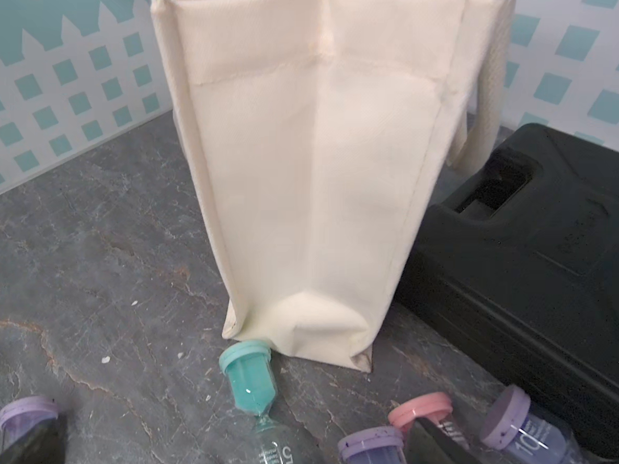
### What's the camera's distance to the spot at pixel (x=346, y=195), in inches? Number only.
7.9

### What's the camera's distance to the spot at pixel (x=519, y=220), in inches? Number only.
13.1

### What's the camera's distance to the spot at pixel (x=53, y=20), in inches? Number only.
18.2

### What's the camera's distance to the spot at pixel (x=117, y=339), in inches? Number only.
12.2

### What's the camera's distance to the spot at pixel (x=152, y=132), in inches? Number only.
21.3

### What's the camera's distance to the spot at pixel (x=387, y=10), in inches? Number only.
5.4

